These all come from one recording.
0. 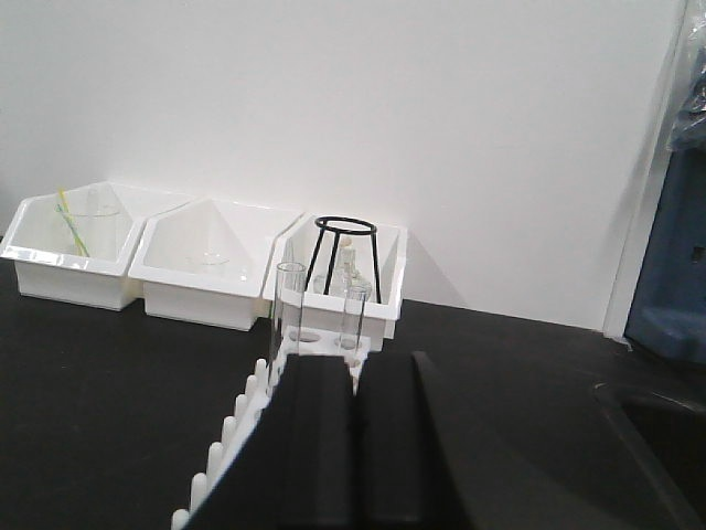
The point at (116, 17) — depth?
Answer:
The depth is 78.6 cm.
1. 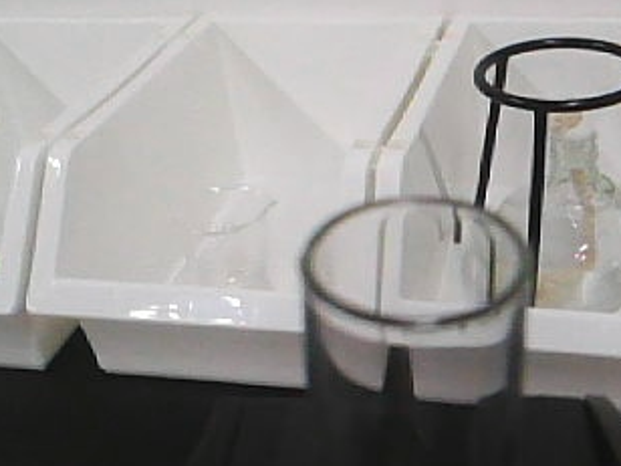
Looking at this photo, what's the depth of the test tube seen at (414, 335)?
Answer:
About 8.9 cm from the camera.
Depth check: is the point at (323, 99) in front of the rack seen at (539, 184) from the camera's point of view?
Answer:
no
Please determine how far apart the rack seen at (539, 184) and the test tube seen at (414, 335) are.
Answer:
Roughly 35.5 cm in a straight line.
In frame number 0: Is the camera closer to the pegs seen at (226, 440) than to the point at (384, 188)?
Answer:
yes
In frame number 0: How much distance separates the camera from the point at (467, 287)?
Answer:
82.5 cm.
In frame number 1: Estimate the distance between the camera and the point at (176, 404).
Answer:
Looks like 48.0 cm.
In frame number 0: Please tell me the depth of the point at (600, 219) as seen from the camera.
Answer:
Somewhere near 78.3 cm.
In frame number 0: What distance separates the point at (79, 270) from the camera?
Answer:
That's 62.8 cm.
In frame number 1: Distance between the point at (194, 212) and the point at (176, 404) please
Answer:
Around 13.9 cm.
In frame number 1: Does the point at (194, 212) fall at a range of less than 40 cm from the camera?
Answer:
no
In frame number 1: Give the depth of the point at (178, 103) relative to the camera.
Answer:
The camera is 57.2 cm from the point at (178, 103).
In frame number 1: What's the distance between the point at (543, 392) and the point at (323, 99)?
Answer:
~25.9 cm
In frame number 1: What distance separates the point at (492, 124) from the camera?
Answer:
It's roughly 50.4 cm from the lens.
